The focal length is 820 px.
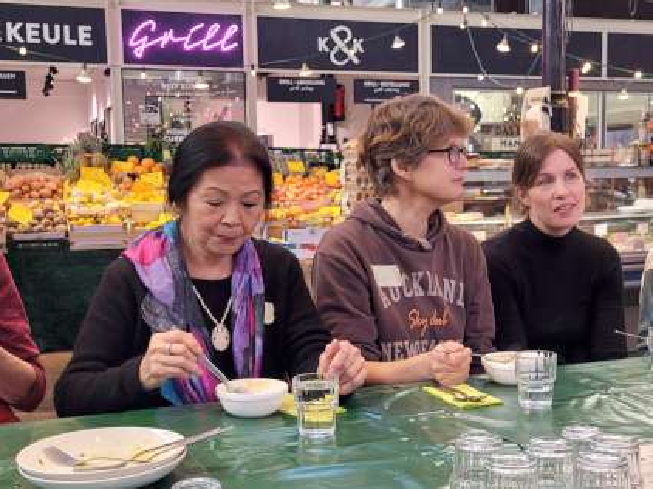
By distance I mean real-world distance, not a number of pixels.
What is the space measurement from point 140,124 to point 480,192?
3308 mm

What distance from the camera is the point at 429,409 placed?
5.80 feet

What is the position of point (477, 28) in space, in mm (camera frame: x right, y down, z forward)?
(1517, -2153, 8290)

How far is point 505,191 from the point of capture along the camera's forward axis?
572 centimetres

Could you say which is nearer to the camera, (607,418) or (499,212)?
(607,418)

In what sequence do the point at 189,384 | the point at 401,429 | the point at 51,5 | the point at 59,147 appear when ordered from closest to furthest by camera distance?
the point at 401,429 < the point at 189,384 < the point at 59,147 < the point at 51,5

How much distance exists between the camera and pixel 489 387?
1.97 m

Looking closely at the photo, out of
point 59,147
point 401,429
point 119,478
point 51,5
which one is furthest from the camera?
point 51,5

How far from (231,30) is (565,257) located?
17.7ft

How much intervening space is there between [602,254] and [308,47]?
544cm

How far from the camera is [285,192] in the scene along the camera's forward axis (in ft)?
16.7

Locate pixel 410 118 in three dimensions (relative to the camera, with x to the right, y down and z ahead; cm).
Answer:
(27, -39, 259)

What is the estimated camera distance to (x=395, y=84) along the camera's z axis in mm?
8499

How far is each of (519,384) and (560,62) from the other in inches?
179

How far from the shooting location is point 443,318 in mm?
2515

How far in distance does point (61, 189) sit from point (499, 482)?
4102 mm

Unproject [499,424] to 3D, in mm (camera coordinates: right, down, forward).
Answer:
(350, 366, 1635)

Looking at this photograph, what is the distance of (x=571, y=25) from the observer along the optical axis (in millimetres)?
9026

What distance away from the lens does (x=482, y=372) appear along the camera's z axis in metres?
2.52

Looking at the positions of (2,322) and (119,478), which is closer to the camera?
(119,478)

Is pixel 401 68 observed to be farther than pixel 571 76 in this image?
Yes

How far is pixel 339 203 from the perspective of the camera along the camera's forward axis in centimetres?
507

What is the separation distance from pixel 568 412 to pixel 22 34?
671 cm
